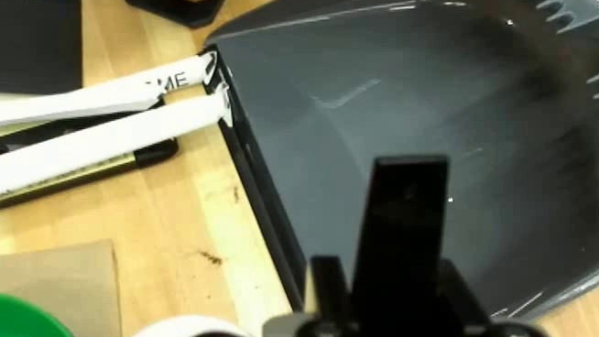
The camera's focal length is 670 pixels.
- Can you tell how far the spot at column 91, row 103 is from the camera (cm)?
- 36.3 cm
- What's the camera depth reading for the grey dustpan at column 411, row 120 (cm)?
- 39.7 cm
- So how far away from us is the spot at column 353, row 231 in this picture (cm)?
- 36.8 cm
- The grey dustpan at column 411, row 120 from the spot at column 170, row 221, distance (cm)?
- 15.0 cm
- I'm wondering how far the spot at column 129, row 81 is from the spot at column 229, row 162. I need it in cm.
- 7.5 cm
